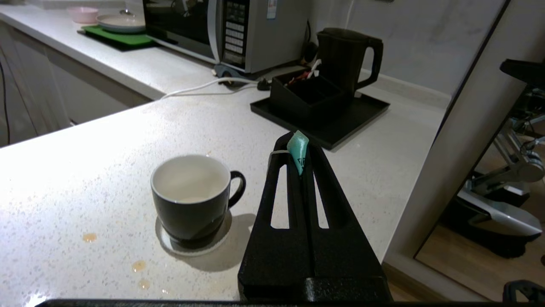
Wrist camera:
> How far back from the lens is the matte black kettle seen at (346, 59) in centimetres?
72.3 centimeters
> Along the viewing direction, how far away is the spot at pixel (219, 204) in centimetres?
32.9 centimeters
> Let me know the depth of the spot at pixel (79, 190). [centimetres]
41.4 centimeters
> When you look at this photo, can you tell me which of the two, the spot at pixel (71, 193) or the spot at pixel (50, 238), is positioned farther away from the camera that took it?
the spot at pixel (71, 193)
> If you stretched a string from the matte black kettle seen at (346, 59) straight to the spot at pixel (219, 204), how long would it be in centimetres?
56.1 centimeters
